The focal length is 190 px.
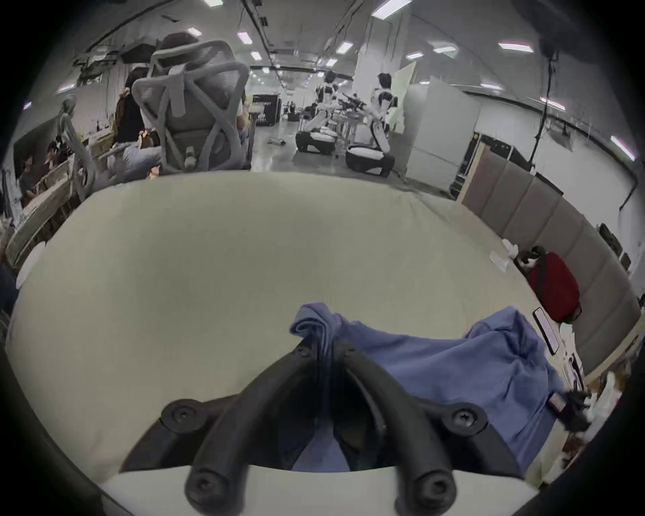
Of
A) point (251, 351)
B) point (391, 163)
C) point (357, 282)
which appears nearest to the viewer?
point (251, 351)

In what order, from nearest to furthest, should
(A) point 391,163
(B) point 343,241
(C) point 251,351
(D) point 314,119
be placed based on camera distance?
(C) point 251,351 → (B) point 343,241 → (A) point 391,163 → (D) point 314,119

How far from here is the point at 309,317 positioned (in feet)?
0.388

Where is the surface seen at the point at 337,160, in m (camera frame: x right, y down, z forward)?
(0.236, -1.638, 2.913)

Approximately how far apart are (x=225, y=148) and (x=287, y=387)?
40.84 inches

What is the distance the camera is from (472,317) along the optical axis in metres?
0.289

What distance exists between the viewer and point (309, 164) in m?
2.455

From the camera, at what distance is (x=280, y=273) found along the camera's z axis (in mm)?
302

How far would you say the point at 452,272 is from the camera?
38.3 cm

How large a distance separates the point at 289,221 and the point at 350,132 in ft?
11.658

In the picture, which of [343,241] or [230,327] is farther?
[343,241]

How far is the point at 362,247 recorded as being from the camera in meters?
0.389

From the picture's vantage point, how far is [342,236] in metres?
0.407

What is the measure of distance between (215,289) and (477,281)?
1.832 feet

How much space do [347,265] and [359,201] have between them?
303 mm

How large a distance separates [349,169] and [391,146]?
112.8cm

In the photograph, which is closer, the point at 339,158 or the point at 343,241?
the point at 343,241

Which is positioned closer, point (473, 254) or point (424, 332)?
point (424, 332)

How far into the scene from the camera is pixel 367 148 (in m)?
2.464

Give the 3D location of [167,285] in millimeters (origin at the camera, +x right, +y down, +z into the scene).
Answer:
(-248, 42, 238)

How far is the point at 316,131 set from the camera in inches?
119.21

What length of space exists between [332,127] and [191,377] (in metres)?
4.256

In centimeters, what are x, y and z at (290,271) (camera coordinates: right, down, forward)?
(-5.3, 2.1, 30.8)
